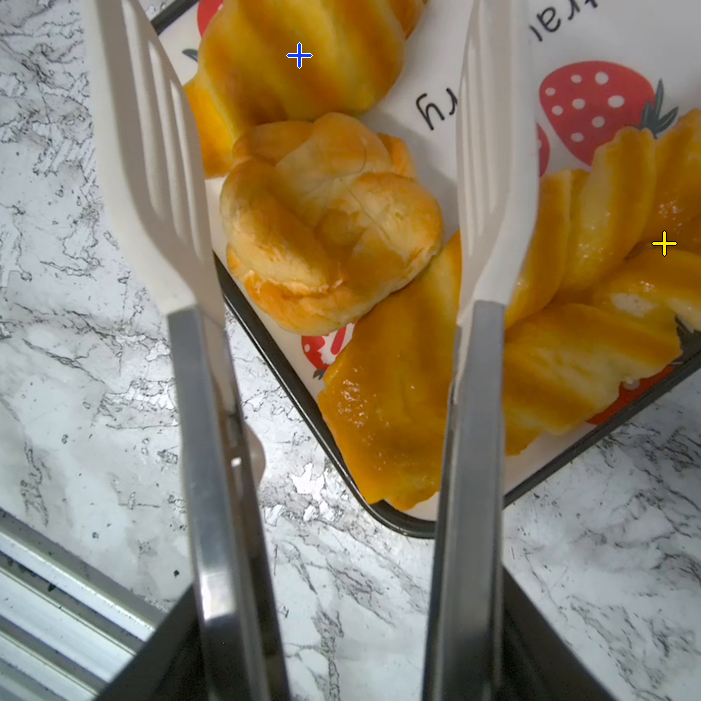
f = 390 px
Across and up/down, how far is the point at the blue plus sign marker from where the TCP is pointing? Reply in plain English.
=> 20 millimetres left and 110 millimetres up to line up with the point at the blue plus sign marker.
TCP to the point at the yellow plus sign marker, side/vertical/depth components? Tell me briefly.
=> Approximately 130 millimetres right, 47 millimetres up and 99 millimetres forward.
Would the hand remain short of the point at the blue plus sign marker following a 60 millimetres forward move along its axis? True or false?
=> True
